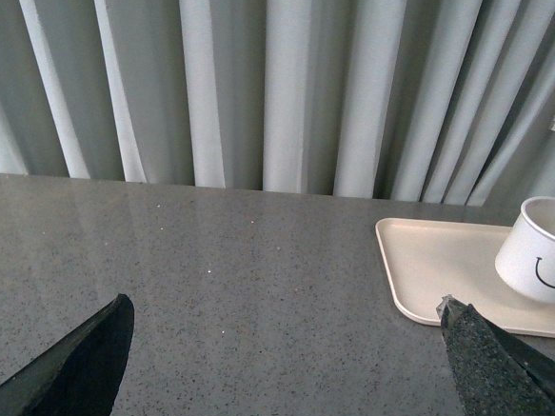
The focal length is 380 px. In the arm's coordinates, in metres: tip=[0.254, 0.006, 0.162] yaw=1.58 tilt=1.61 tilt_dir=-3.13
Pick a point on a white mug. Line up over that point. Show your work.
White mug: pixel (526, 256)
Spot straight below the gripper: below the picture
Error right in the picture ≈ 0.278 m
Error up in the picture ≈ 0.247 m
Picture right, in the arm's axes = (cos(yaw), sin(yaw)) = (cos(1.58), sin(1.58)) = (-0.009, 1.000)
Picture up, in the arm's axes = (-sin(yaw), cos(yaw)) = (-1.000, -0.009)
Move = error right × picture right + error up × picture up = 0.278 × (-0.009, 1.000) + 0.247 × (-1.000, -0.009) = (-0.250, 0.276) m
New position = tip + move = (0.254, 0.006) + (-0.250, 0.276) = (0.004, 0.282) m
Length of the move = √((-0.250)² + 0.276²) = 0.372 m
Already lined up (within 0.02 m)? 0.372 ≥ 0.02, so no
